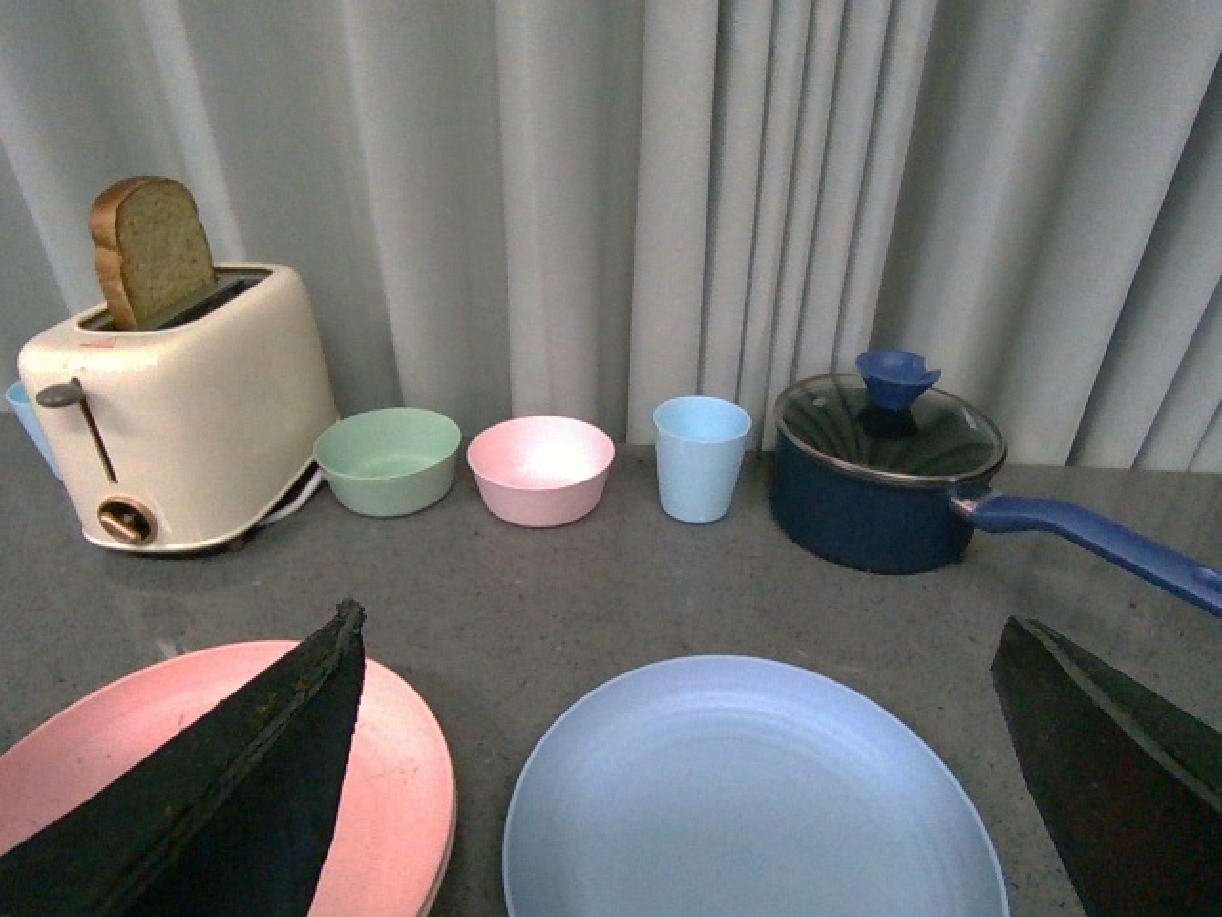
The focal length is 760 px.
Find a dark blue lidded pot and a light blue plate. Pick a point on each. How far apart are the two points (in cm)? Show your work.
Dark blue lidded pot: at (883, 474), depth: about 50.8 cm
Light blue plate: at (745, 791), depth: about 39.0 cm
Gap across the image: about 19.8 cm
Depth gap = 50.8 - 39.0 = 11.8 cm
Total distance = sqrt(gap across the image^2 + depth gap^2) = sqrt(19.8^2 + 11.8^2) = 23.0 cm
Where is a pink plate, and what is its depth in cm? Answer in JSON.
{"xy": [403, 753], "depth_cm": 38.4}
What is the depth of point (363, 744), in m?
0.393
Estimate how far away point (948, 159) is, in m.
0.590
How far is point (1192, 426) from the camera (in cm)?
67.9
